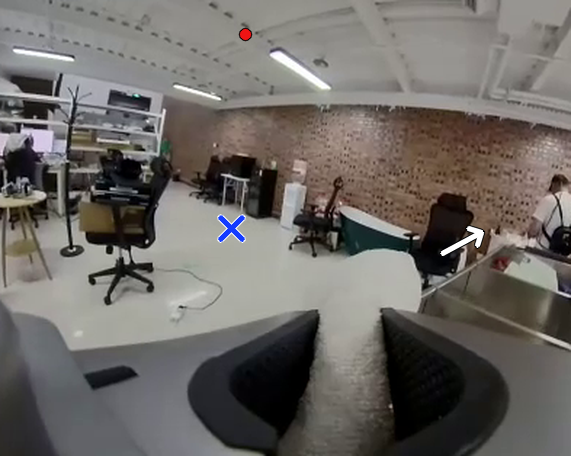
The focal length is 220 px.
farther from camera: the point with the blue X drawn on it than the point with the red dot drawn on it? yes
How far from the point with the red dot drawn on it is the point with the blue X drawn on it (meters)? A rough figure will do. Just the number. 3.0
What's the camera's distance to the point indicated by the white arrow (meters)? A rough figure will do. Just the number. 2.5
